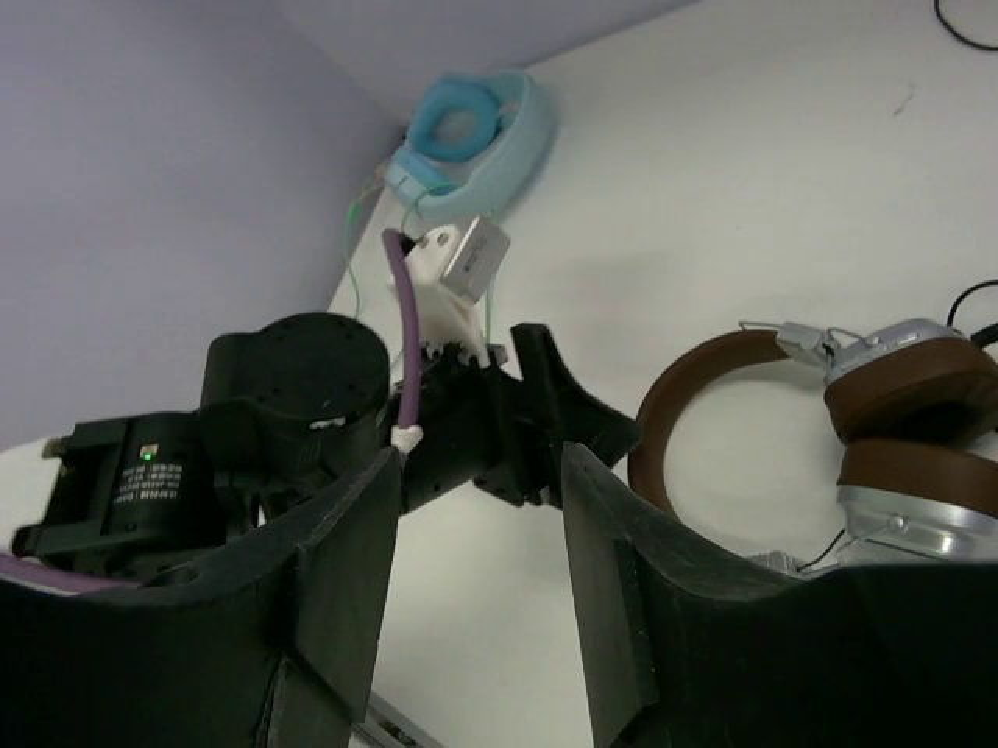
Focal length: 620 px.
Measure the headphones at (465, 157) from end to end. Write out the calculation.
Real span: about 18.6 cm
Edges: (433, 221), (511, 70)
Span in pixels = sqrt((511 - 433)^2 + (221 - 70)^2) = 170 px
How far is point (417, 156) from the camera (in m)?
0.65
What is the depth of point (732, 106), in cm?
50.7
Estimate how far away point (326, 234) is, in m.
0.90
